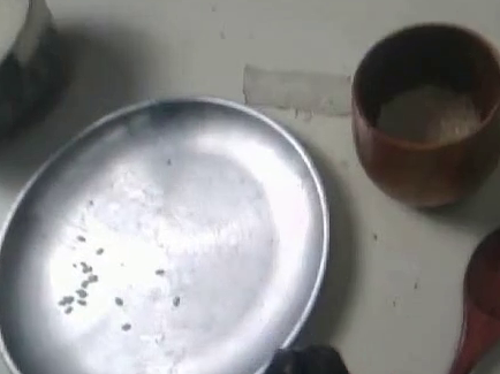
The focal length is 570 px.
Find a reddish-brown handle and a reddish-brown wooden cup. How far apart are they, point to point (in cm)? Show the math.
Reddish-brown handle: at (484, 329), depth ≈ 26.8 cm
Reddish-brown wooden cup: at (422, 174), depth ≈ 25.8 cm
Offset across the image ≈ 7.9 cm
Depth offset = 26.8 - 25.8 = 1.0 cm
Straight-line distance = √(offset across the image² + depth offset²) = √(7.9² + 1.0²) = 8.0 cm
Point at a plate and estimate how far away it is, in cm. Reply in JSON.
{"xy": [164, 247], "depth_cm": 33.4}
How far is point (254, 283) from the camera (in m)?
0.31
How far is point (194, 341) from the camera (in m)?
0.31
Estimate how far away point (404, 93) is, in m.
0.30
